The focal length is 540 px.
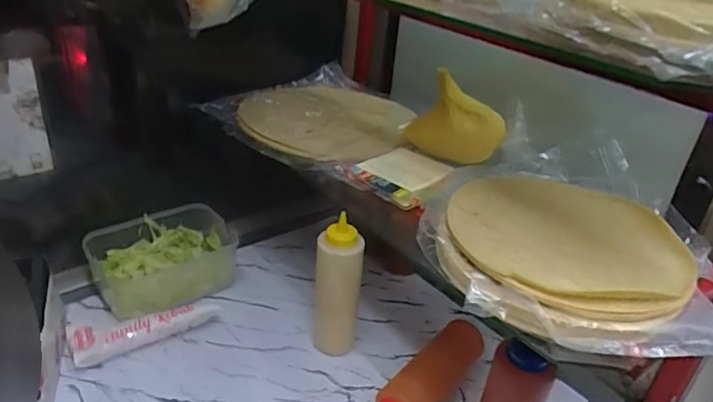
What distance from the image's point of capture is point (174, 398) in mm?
659

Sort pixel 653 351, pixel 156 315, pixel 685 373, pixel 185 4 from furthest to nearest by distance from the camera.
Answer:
pixel 156 315, pixel 685 373, pixel 185 4, pixel 653 351

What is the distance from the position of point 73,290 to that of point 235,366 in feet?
0.927

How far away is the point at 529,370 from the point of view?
52.4cm

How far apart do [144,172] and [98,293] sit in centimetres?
32.6

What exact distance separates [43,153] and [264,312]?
368 millimetres

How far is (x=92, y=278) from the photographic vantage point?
802 mm

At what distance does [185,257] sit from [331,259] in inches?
10.50

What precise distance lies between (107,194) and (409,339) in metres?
0.692

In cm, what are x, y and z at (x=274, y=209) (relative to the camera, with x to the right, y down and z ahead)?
(-14.5, 1.5, 95.6)

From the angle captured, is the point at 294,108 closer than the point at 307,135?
No

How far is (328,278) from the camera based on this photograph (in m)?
0.701

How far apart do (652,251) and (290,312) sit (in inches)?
19.77

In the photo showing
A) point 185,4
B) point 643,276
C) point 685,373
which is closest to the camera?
point 643,276

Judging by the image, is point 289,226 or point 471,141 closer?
point 471,141

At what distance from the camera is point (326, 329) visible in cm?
75.6

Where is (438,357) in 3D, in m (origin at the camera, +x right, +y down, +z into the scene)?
(0.107, 0.204, 0.701)

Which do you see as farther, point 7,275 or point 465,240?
point 7,275

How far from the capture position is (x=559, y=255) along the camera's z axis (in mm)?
491

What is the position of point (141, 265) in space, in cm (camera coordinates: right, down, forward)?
(-30.9, 9.3, 77.4)

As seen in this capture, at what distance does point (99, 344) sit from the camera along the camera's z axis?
0.695 m

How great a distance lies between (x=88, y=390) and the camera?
2.159 ft

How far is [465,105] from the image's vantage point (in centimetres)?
68.5
